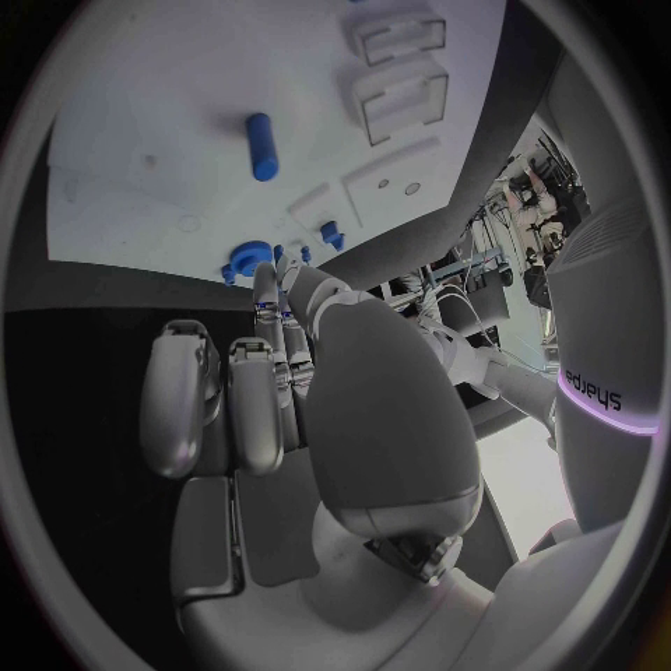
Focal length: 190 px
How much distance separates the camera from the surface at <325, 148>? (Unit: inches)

5.2 inches.

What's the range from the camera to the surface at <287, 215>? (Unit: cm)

19.8 centimetres.

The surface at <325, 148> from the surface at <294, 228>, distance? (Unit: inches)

4.0 inches.

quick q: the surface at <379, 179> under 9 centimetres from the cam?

Nope.

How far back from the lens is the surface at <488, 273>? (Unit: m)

1.181 metres.

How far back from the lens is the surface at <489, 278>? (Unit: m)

1.178 metres.

